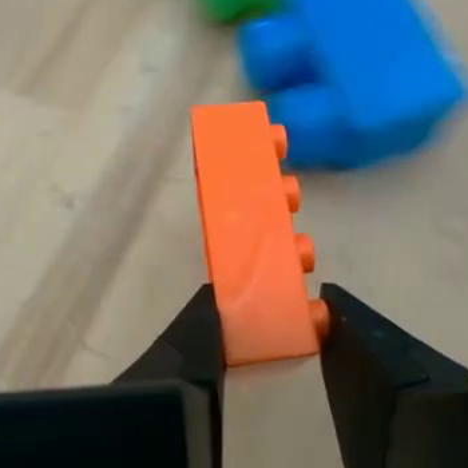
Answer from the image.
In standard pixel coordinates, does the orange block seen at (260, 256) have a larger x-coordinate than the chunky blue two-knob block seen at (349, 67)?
no
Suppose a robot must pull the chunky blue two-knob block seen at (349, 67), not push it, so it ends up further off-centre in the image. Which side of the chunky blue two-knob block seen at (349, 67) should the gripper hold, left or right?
right
